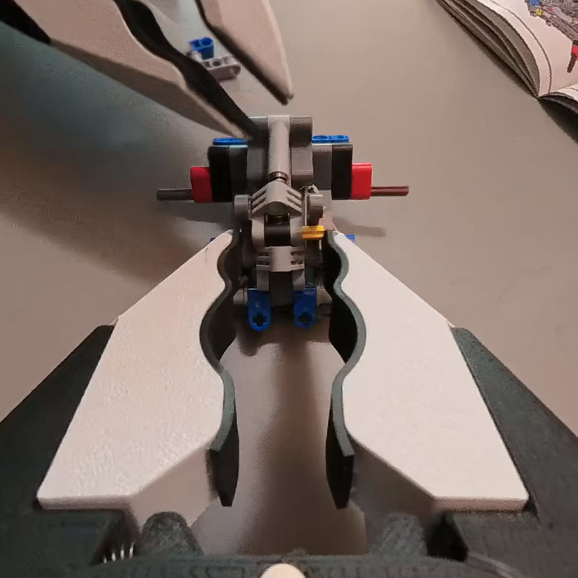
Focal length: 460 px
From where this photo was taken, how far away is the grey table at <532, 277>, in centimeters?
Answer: 20.1 centimeters.
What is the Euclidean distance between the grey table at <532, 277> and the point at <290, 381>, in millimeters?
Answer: 118 millimeters.
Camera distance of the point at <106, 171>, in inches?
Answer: 7.8 inches.
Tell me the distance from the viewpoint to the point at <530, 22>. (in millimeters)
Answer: 255 millimeters.
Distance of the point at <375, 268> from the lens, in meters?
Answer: 0.113 meters.
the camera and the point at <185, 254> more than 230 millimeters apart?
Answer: No.
